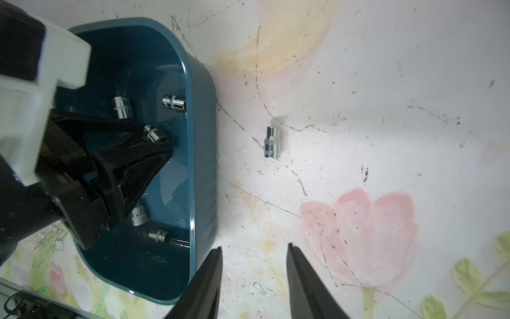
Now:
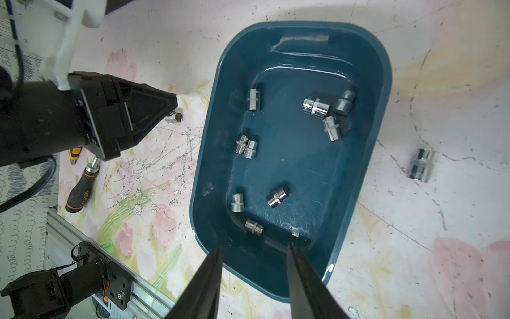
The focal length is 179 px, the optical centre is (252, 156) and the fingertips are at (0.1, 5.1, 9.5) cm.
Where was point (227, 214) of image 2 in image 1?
[132, 230]
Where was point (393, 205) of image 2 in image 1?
[264, 184]
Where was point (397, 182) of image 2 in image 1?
[263, 161]
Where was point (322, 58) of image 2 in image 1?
[157, 54]
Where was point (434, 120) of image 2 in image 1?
[277, 96]
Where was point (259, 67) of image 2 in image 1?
[119, 73]
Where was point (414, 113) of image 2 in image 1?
[261, 92]
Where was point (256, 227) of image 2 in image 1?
[158, 235]
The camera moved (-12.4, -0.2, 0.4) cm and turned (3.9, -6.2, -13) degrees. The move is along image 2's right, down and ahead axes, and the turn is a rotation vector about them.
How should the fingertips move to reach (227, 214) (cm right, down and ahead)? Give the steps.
In image 1: (132, 230)
Lens distortion: small
Corrected for the turn = (132, 230) rotated by (-3.9, 6.2, 13) degrees = (142, 213)
Parallax in x = 142 − 227 = -85 px
Pixels from centre = 142 − 252 = -110 px
Depth = (focal length × move right − pixels from centre × move ahead) / parallax = (179 × (-12.4) − (-110) × 0.4) / (-85) = (-2219.6 − (-44)) / (-85) = -2175.6 / (-85) = 25.6 cm
Right of the camera ≈ -3.6 cm
Down from the camera ≈ 7.8 cm
From the fingertips = (right, down, depth) − fingertips = (-3.6, 7.8, 25.6) − (0.1, 5.1, 9.5) = (-3.7, 2.7, 16.1) cm
Between the fingers? no
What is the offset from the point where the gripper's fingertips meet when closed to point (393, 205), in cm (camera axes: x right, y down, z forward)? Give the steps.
In image 1: (264, 184)
Lens distortion: small
Corrected for the turn = (264, 184) rotated by (-3.9, 6.2, 13) degrees = (276, 201)
Parallax in x = 276 − 393 = -117 px
Pixels from centre = 276 − 252 = 24 px
Depth = (focal length × move right − pixels from centre × move ahead) / parallax = (179 × (-12.4) − 24 × 0.4) / (-117) = (-2219.6 − 9.6) / (-117) = -2229.2 / (-117) = 19.1 cm
Right of the camera ≈ 15.1 cm
Down from the camera ≈ 5.0 cm
From the fingertips = (right, down, depth) − fingertips = (15.1, 5.0, 19.1) − (0.1, 5.1, 9.5) = (15.0, -0.1, 9.6) cm
Between the fingers? no
